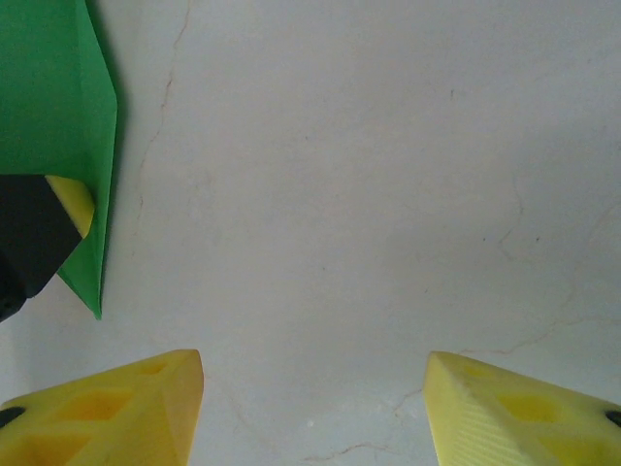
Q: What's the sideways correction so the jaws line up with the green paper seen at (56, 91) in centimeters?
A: left by 14.3
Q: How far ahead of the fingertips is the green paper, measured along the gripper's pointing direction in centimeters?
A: 15.3
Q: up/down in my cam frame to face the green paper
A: up
